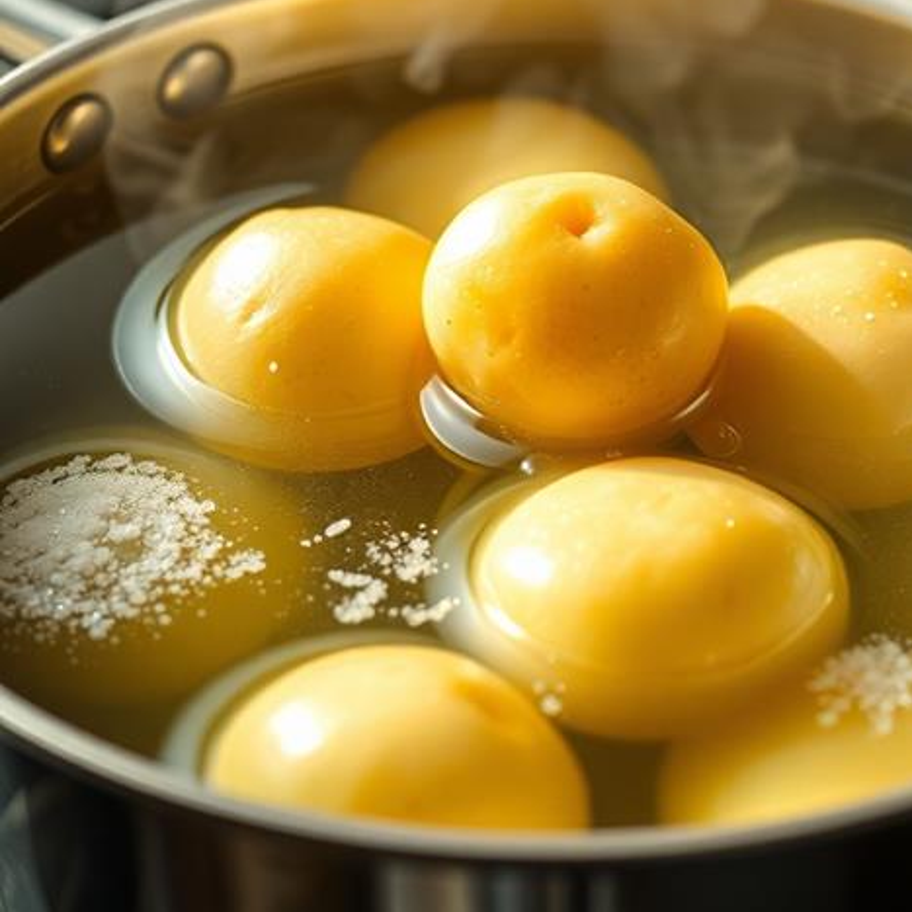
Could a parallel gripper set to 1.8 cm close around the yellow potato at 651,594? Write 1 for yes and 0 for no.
0
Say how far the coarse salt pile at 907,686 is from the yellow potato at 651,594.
approx. 45 mm
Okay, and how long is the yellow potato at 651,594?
approx. 64 mm
